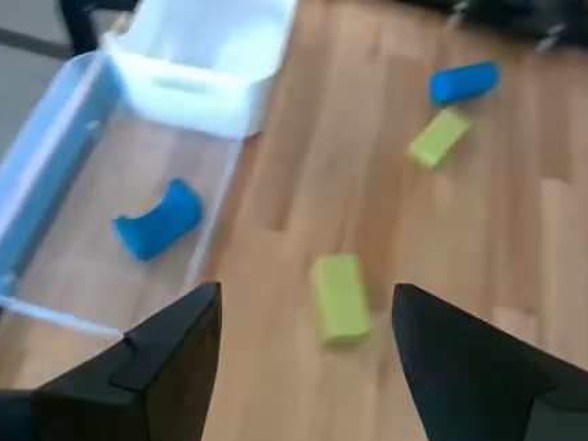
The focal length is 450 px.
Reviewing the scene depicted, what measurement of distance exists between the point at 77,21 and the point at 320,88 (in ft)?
0.808

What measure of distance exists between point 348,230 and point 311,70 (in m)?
0.184

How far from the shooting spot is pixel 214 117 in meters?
0.375

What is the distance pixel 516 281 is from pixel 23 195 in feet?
1.276

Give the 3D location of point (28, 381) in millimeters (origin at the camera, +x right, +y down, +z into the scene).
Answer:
(-178, 108, 284)

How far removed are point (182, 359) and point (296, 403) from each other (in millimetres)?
251

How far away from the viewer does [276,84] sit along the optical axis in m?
0.442

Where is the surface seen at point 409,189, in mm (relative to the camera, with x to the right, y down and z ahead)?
(102, -27, 403)

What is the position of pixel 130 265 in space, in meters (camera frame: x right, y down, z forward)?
(-0.122, 0.033, 0.326)

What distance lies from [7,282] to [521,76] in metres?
0.532

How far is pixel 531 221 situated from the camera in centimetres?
40.7

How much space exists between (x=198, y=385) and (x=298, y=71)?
0.415 metres

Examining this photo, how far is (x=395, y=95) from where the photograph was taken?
45.7cm

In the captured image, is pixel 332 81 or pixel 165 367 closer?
pixel 165 367

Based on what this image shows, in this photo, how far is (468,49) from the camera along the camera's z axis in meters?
0.504

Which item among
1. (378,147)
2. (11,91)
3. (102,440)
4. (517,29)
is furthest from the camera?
(11,91)

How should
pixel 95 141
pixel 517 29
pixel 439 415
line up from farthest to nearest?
pixel 517 29, pixel 95 141, pixel 439 415

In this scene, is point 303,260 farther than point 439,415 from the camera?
Yes

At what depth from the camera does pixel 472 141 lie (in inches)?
17.41

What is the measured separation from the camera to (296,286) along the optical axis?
0.338 m

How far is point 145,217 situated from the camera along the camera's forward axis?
1.076 feet

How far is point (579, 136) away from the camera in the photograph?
46.6 centimetres

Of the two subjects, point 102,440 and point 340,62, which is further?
point 340,62
